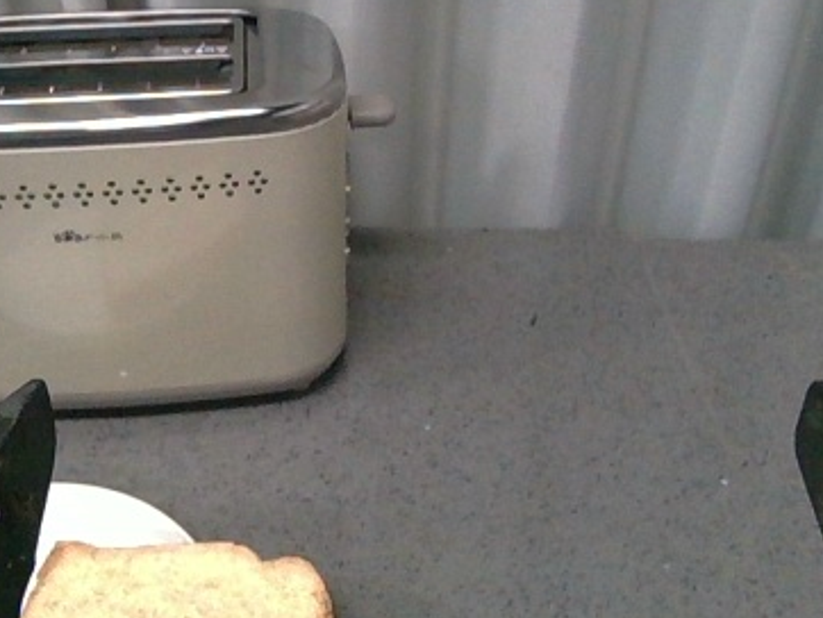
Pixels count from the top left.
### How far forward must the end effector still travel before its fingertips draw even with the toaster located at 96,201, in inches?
11.4

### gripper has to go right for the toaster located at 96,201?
no

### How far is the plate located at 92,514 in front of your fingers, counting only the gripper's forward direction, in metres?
0.221

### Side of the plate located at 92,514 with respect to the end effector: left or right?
left

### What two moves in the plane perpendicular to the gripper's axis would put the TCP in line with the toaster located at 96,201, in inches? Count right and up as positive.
(-4.7, -5.6)

